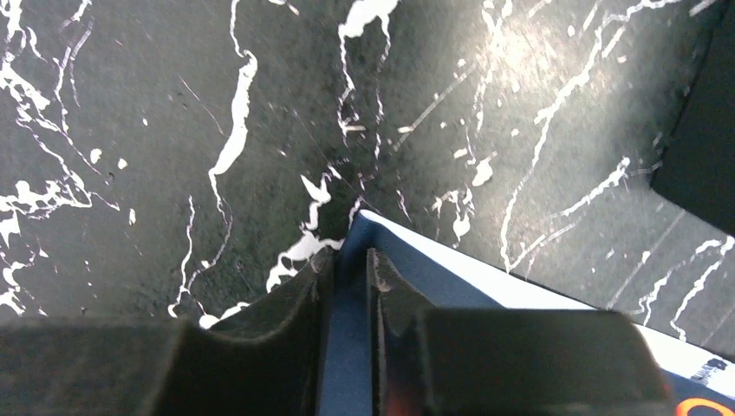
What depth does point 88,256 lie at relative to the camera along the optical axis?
0.174 meters

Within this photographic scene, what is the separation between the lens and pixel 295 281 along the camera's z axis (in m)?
0.105

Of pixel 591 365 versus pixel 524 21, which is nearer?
pixel 591 365

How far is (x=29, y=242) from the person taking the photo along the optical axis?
17.6cm

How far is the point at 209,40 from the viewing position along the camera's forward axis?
0.427 feet

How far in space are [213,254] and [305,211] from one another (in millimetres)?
49

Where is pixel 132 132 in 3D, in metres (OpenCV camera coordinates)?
(-0.093, -0.032, 0.147)

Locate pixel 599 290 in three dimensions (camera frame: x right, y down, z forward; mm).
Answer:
(91, 31, 147)

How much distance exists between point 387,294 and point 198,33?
0.362 feet

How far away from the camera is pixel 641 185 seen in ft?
0.426

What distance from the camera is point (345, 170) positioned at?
0.142 metres

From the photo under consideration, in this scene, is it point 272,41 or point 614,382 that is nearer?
point 614,382

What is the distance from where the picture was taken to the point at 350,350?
0.173m

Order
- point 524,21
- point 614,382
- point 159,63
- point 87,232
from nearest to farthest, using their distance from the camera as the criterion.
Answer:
point 614,382, point 524,21, point 159,63, point 87,232

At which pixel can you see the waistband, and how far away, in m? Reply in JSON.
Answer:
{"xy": [351, 260], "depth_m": 0.155}

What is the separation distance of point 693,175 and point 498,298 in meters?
0.077

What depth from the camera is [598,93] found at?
120 millimetres

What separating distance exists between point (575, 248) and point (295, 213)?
109 mm
